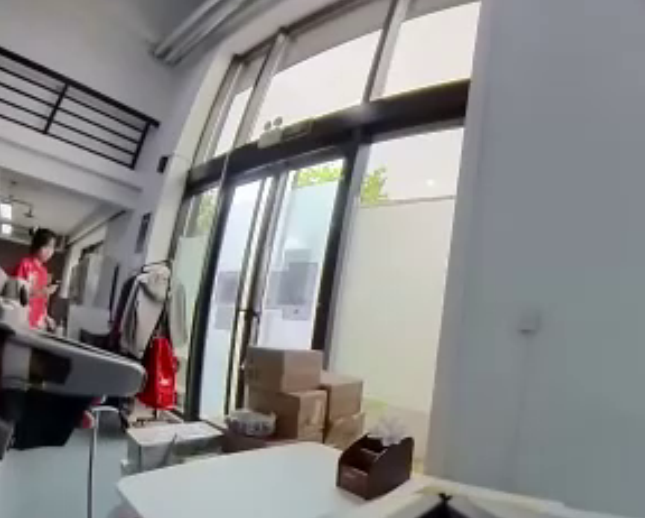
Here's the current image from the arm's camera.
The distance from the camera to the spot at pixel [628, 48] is 109cm.
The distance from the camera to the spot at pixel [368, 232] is 222cm.
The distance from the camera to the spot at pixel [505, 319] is 117cm.
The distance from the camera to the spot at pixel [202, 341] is 326cm.
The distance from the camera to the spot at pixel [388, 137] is 236cm.
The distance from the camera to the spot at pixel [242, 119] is 374cm.
